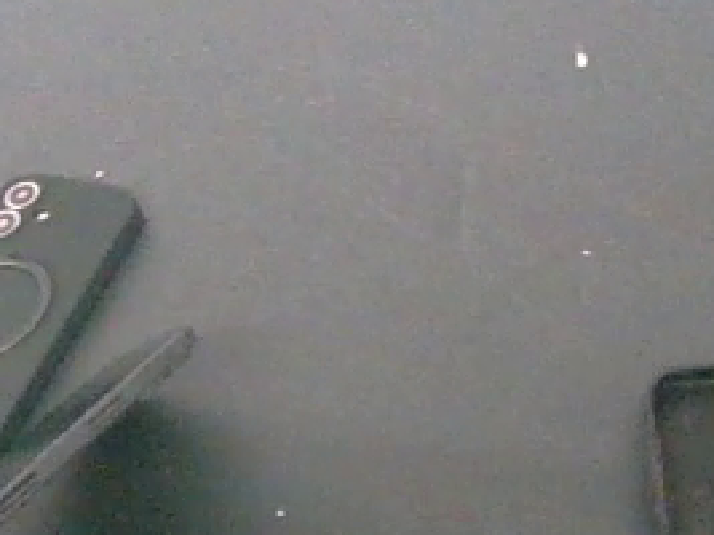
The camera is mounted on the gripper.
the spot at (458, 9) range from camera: 21 inches.
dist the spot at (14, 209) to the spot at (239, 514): 8 inches.
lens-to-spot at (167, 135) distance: 20 inches.
